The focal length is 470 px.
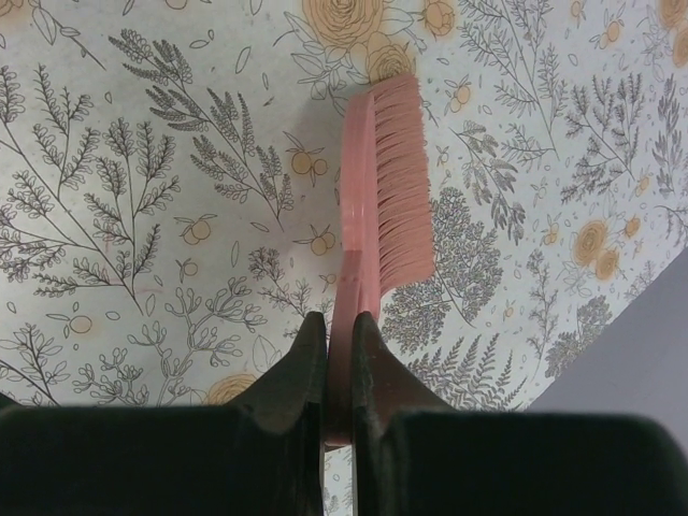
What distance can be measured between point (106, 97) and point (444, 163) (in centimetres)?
18.3

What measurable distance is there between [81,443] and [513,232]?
332 mm

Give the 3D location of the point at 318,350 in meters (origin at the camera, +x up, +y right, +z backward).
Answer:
(-0.021, -0.006, -0.107)

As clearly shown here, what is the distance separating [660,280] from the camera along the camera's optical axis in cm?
52.1

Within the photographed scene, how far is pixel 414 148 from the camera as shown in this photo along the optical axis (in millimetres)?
249

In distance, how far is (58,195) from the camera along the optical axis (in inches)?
7.51

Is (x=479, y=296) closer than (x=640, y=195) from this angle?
Yes

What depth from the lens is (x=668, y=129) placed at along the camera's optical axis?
0.38m

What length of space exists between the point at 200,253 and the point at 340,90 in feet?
0.35

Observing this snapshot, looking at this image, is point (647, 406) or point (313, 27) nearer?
point (313, 27)

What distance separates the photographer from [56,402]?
0.22 m

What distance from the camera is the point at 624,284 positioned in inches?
16.92

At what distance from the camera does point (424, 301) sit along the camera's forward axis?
31.3cm

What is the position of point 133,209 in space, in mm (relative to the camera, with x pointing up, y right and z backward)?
(22, -94, -207)

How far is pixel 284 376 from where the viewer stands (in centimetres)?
9.1

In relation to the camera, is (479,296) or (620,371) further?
(620,371)

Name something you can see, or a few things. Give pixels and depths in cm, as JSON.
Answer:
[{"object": "pink brush", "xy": [387, 183], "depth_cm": 24.2}]

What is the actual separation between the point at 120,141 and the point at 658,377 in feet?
1.67
